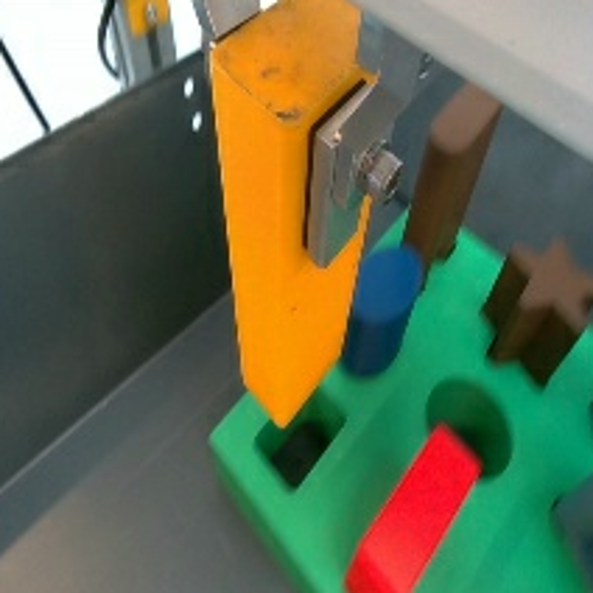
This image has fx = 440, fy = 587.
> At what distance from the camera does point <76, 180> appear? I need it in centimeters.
Roughly 26.2 centimeters.
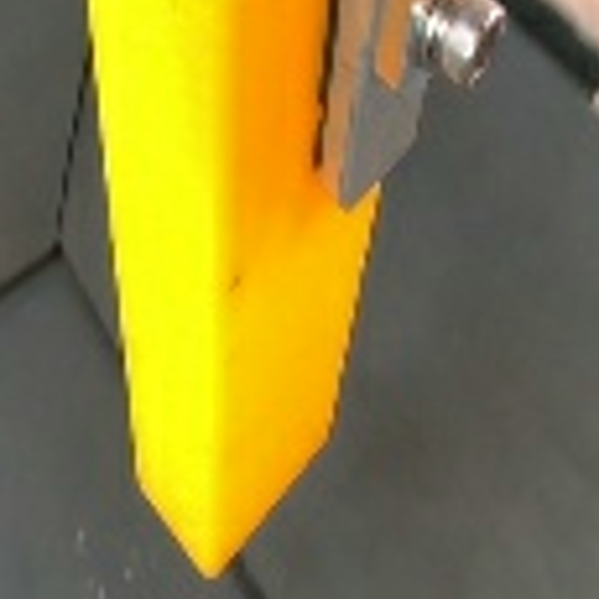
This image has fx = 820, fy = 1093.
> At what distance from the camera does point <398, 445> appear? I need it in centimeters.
Roughly 32.7 centimeters.
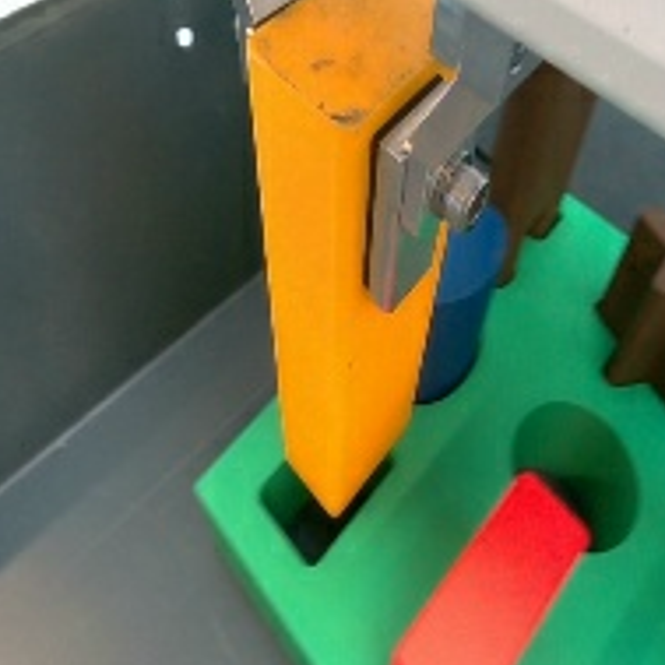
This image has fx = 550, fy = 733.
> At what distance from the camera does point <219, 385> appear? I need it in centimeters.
Roughly 31.0 centimeters.
